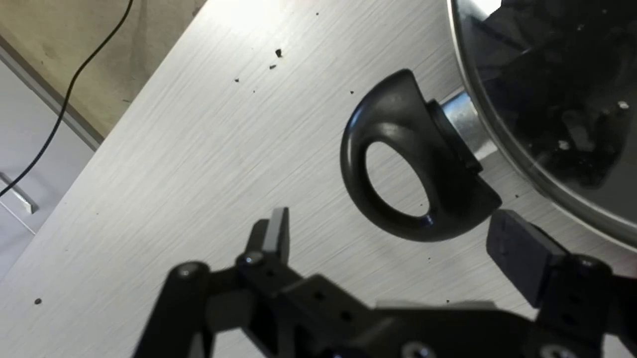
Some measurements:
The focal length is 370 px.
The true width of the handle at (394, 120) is 56 mm.
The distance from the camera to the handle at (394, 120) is 161 mm.
